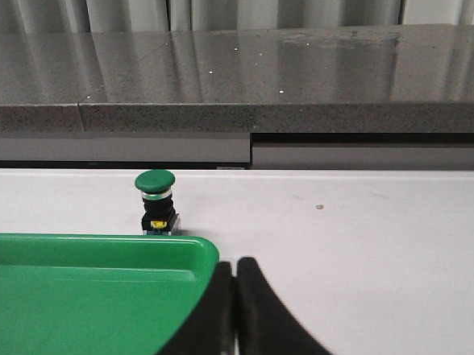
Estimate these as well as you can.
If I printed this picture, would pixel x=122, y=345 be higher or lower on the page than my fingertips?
Lower.
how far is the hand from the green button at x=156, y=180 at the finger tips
27.3 centimetres.
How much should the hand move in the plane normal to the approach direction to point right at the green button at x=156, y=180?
7.7 centimetres to the left; 6.1 centimetres down.
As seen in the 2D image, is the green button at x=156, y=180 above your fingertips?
Yes.
